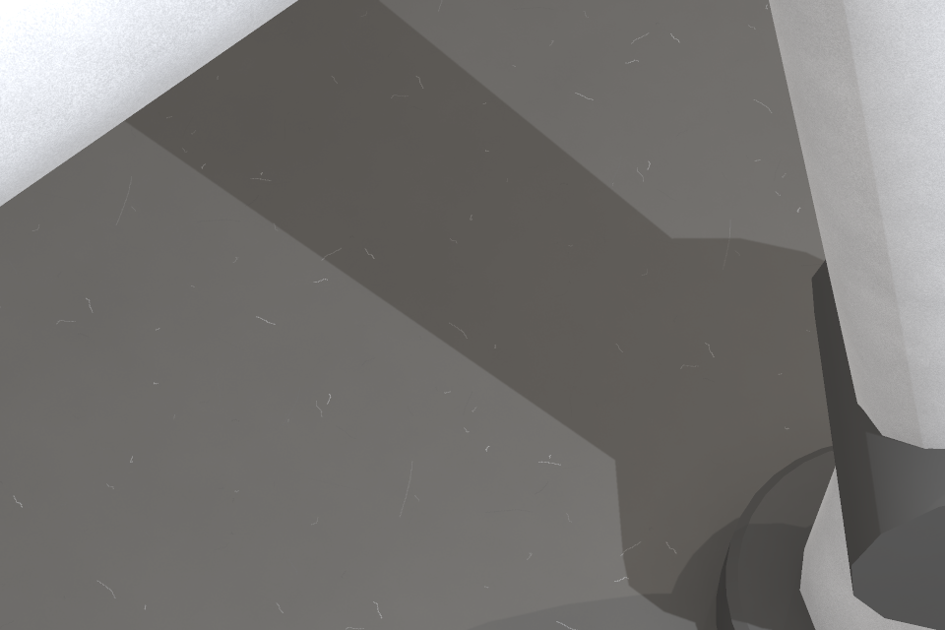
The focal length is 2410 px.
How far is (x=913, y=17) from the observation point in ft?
1.824

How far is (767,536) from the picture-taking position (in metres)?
0.911

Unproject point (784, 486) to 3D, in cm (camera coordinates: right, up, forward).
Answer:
(11.9, -6.6, 92.3)

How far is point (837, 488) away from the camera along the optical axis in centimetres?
83.7

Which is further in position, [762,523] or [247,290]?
[247,290]

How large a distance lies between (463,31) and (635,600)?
287 millimetres

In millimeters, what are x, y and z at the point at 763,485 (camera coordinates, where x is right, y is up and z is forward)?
(112, -66, 927)

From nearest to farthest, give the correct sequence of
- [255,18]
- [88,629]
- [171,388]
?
[255,18] < [88,629] < [171,388]

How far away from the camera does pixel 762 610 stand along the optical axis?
2.933ft

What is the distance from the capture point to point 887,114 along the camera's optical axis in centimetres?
59.2

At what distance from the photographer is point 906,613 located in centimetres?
79.4

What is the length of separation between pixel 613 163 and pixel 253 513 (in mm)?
228

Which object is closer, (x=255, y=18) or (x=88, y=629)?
(x=255, y=18)

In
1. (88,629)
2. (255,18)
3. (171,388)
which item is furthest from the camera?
(171,388)

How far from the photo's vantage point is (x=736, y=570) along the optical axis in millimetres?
903

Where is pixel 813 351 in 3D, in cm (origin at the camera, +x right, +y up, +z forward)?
(14.1, -1.5, 99.7)

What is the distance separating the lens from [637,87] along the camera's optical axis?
42.00 inches

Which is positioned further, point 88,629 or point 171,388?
point 171,388

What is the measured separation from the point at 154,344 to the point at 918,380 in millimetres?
381

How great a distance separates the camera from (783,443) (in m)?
0.973

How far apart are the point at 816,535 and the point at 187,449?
25.3 centimetres

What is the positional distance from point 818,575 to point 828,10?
0.352 m

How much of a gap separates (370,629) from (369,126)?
239 mm
